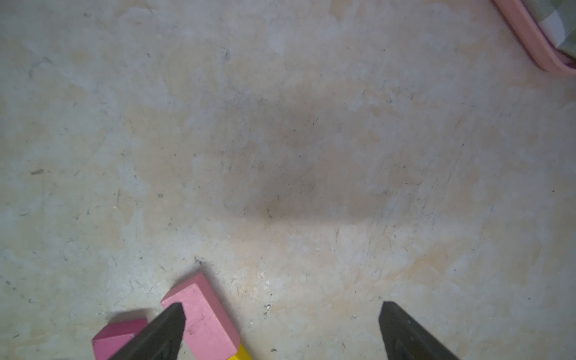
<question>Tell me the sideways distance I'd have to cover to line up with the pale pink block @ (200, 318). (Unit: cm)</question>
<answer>6.0cm to the left</answer>
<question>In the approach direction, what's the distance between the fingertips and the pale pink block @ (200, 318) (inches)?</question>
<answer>1.0in</answer>
